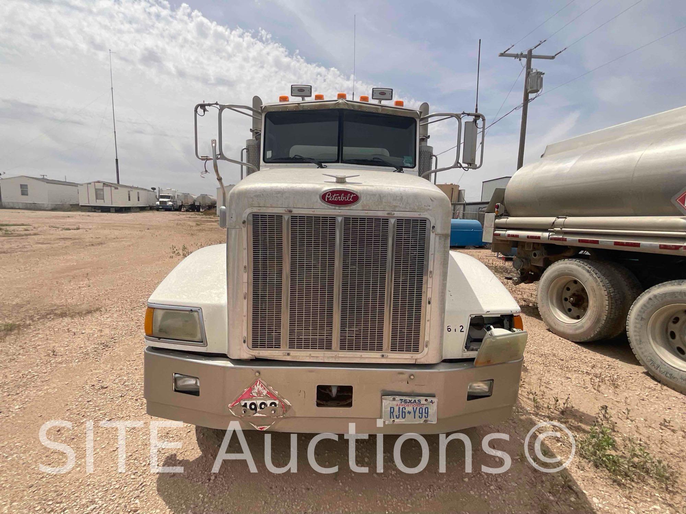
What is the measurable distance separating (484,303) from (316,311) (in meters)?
1.25

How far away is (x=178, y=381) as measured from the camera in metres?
2.38

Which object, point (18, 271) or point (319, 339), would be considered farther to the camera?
point (18, 271)

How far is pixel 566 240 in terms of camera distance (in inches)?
209

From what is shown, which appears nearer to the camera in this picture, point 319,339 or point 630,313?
point 319,339

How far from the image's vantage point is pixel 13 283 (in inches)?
299

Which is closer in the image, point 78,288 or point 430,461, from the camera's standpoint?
point 430,461

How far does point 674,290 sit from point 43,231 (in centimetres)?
2390

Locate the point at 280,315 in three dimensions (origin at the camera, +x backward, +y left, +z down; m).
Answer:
(-2.34, 0.41, 0.38)

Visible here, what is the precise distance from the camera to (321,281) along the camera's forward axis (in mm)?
2318

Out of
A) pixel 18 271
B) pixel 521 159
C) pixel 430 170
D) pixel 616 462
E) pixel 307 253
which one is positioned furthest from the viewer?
pixel 521 159

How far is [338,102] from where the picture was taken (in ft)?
12.6

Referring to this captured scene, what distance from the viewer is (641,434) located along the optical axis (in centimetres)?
317

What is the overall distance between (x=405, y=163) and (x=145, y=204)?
65897 millimetres

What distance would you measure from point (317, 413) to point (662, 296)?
4186 millimetres

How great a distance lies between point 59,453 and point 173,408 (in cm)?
114

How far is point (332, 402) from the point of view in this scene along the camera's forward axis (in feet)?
7.75

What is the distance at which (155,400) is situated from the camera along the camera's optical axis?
2391 millimetres

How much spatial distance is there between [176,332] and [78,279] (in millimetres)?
7477

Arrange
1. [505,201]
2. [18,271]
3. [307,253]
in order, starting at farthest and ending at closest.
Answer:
[18,271]
[505,201]
[307,253]

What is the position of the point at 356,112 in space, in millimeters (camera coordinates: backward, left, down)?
(-3896, -146, -1560)

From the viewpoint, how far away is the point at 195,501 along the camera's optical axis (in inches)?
91.9

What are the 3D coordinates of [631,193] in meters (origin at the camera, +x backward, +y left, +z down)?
(-4.40, -3.52, -0.77)
